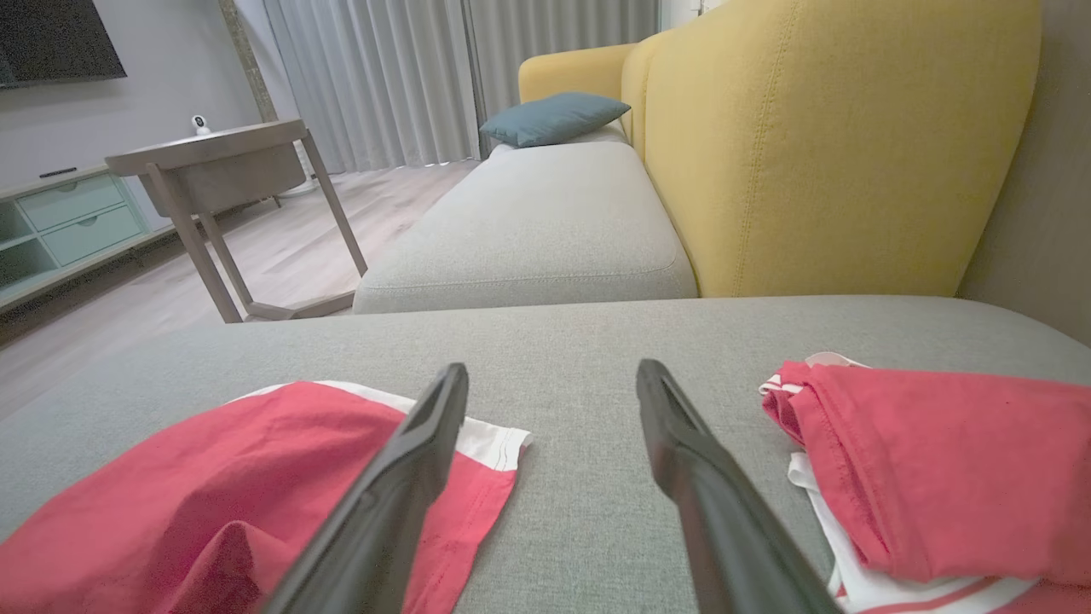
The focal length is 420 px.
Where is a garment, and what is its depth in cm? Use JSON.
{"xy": [176, 534], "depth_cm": 16.5}
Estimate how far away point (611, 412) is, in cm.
30.0
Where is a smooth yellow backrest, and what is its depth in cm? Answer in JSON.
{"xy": [835, 118], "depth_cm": 42.9}
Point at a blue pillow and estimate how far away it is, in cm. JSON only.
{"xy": [543, 122], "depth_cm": 157.6}
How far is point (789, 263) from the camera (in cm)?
51.9
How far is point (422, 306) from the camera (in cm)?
66.2
